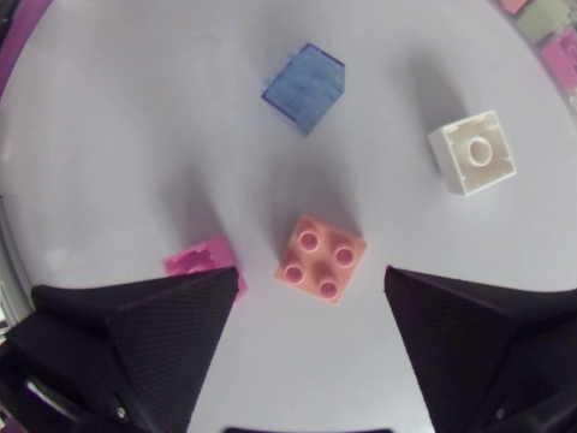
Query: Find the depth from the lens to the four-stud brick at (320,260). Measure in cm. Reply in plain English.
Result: Along the camera's viewing axis, the four-stud brick at (320,260) is 11.4 centimetres out.
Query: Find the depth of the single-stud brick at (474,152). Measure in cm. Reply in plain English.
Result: Along the camera's viewing axis, the single-stud brick at (474,152) is 10.6 centimetres out.
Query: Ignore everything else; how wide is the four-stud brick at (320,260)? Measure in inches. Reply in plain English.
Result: A grasp on the four-stud brick at (320,260) requires a jaw opening of about 1.2 inches.
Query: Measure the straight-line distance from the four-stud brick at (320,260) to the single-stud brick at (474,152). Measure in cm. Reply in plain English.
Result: The actual distance between the four-stud brick at (320,260) and the single-stud brick at (474,152) is close to 8.4 centimetres.
